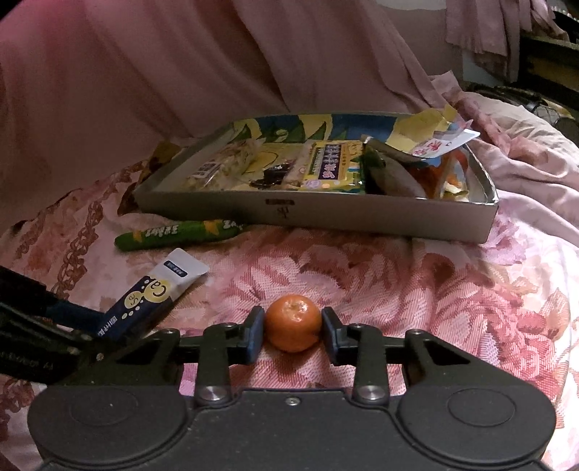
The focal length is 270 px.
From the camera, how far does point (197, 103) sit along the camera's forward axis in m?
0.457

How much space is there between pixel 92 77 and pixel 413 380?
0.695m

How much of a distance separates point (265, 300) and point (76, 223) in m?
0.324

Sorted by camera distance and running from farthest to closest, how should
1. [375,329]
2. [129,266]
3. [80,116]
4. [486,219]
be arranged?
1. [80,116]
2. [129,266]
3. [486,219]
4. [375,329]

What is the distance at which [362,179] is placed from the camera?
20.7 cm

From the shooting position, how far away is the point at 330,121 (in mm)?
382

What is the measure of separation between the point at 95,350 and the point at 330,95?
1.871 feet

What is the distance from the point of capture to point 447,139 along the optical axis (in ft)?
0.581

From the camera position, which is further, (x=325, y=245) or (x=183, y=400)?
(x=325, y=245)

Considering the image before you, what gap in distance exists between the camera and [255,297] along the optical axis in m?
0.175

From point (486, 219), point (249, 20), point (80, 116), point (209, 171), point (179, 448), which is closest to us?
point (179, 448)

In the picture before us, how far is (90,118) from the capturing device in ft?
1.370

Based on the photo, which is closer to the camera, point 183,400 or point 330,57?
point 183,400

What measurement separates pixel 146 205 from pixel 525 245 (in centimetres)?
38.6

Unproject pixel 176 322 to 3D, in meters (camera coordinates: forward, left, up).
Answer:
(0.170, 0.080, -0.050)

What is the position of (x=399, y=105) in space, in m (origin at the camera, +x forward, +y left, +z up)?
(0.439, -0.205, 0.277)

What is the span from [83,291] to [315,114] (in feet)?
1.296

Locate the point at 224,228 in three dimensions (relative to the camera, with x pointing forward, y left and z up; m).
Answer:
(0.217, 0.056, 0.017)

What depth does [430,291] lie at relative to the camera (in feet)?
0.515

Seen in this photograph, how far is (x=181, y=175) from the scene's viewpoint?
334mm

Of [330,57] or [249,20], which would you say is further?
[330,57]

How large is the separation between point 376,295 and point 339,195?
7.4 centimetres

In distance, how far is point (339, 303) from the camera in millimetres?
169
